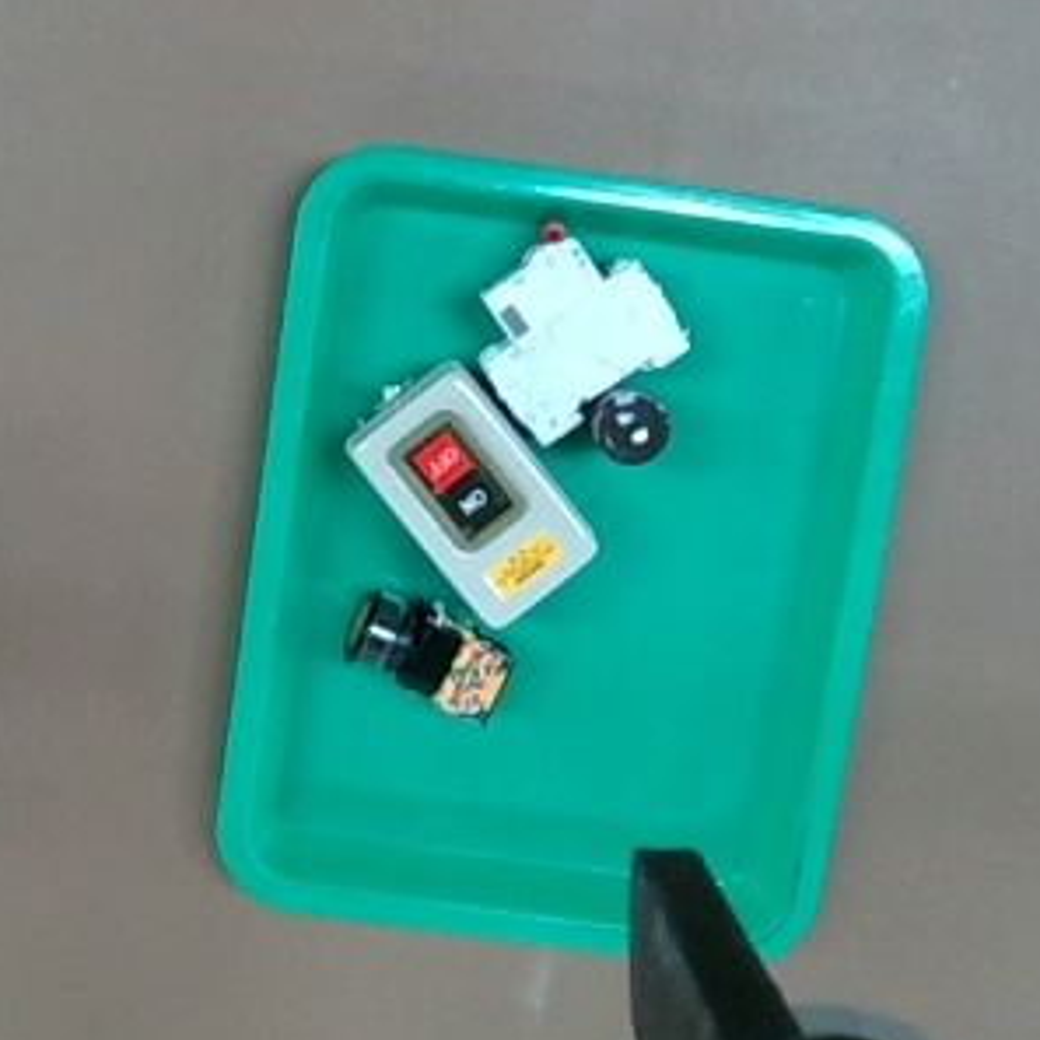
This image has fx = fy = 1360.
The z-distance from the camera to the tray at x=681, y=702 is 60.1 cm.
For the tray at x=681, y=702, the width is 26.3 cm.
